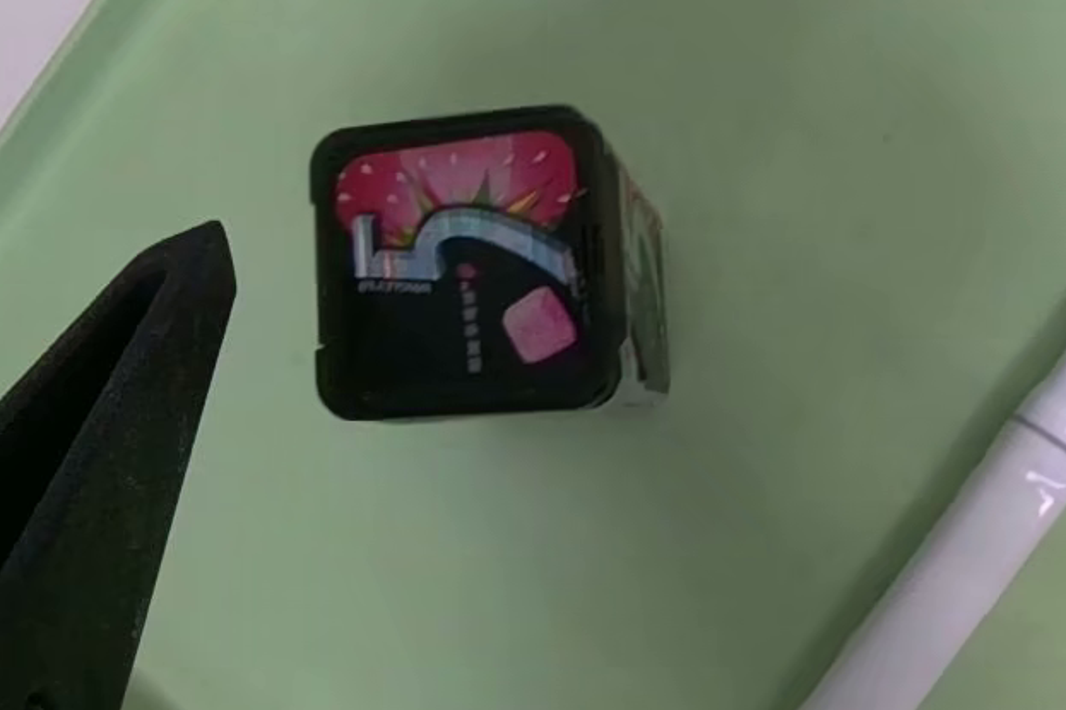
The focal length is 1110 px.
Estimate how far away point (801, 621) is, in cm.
21.4
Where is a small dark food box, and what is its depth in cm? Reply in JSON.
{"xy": [490, 226], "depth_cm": 15.1}
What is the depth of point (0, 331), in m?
0.256
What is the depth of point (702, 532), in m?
0.219
